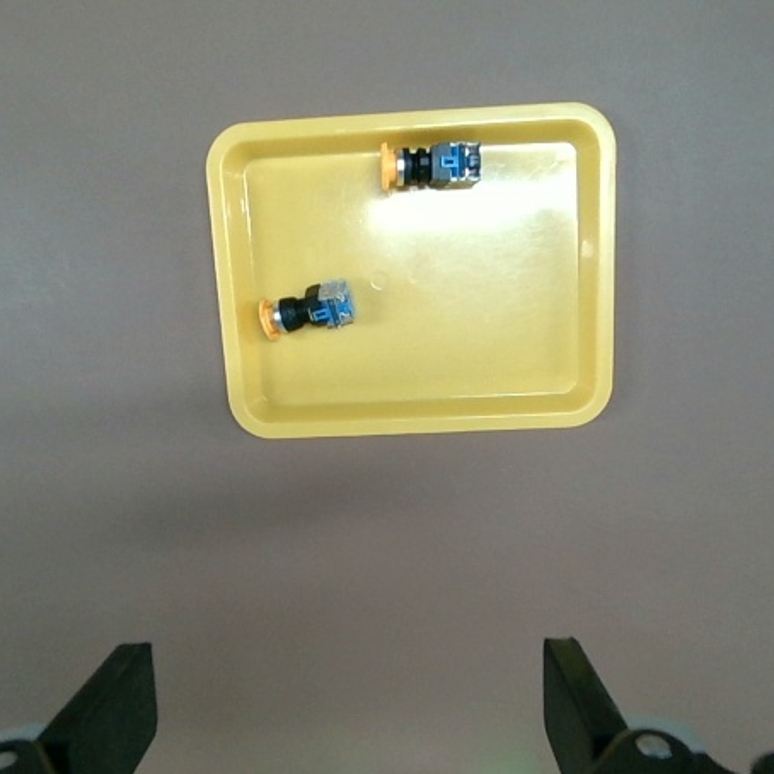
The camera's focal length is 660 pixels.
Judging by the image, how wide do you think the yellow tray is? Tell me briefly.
In reality, the yellow tray is 330 millimeters wide.

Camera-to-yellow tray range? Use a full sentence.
Seen from the camera, the yellow tray lies at a depth of 582 millimeters.

